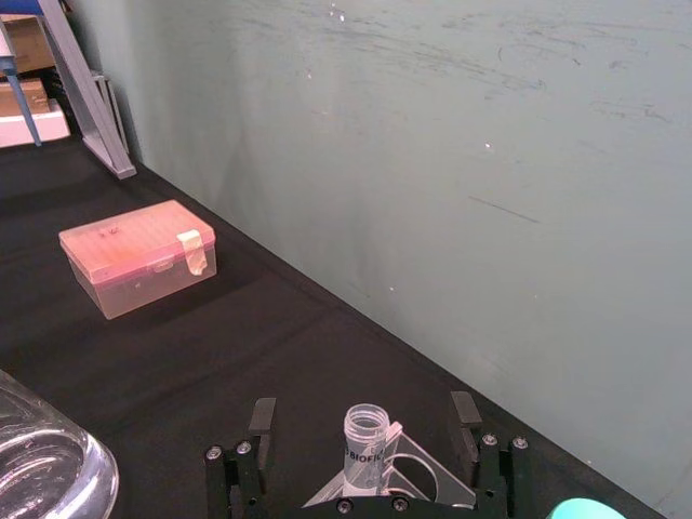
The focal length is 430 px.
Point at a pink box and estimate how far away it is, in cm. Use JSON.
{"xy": [138, 256], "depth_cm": 36.5}
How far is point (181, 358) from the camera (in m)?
0.346
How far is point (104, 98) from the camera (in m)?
1.415
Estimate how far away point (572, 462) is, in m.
0.295
